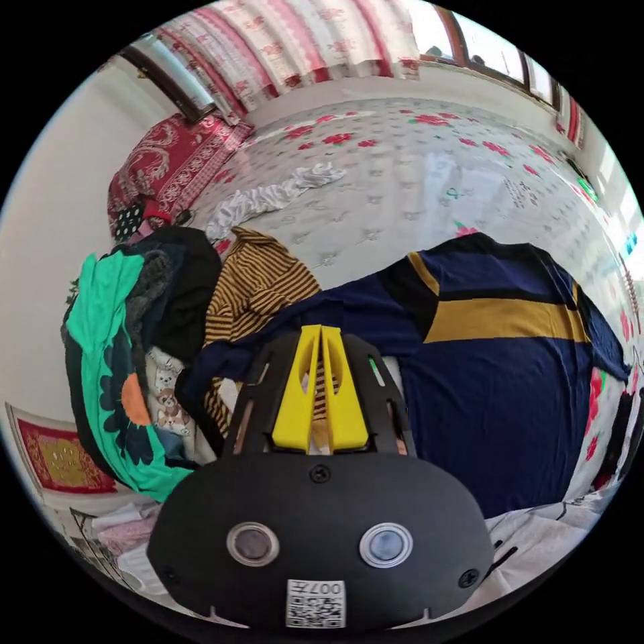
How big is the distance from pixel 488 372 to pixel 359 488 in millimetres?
362

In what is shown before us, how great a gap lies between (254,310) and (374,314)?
266 mm

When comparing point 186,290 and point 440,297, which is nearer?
point 440,297

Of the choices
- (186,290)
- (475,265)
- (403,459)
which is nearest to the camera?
(403,459)

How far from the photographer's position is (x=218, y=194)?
80.0 centimetres

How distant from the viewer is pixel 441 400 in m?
0.272

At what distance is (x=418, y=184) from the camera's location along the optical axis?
16.59 inches

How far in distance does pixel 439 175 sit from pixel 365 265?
435 millimetres

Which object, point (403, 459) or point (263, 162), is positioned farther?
point (263, 162)

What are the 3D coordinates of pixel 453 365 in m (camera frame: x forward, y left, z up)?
(0.285, -0.228, -0.068)

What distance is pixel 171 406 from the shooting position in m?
0.373

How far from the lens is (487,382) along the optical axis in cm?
25.5

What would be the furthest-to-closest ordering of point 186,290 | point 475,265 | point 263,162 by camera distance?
point 263,162, point 186,290, point 475,265

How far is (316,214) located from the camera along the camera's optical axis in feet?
1.628

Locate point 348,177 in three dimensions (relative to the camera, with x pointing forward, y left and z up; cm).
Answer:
(50.9, -8.1, 49.6)

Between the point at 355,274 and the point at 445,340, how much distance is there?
230 mm

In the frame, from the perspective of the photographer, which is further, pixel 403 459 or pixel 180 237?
pixel 180 237

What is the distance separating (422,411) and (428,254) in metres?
0.316

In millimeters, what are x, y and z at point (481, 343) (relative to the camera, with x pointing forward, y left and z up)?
(274, -290, -31)

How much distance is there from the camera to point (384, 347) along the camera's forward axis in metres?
0.327

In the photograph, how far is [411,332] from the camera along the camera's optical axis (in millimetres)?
326

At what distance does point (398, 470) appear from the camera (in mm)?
46

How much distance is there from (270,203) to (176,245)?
1.103ft
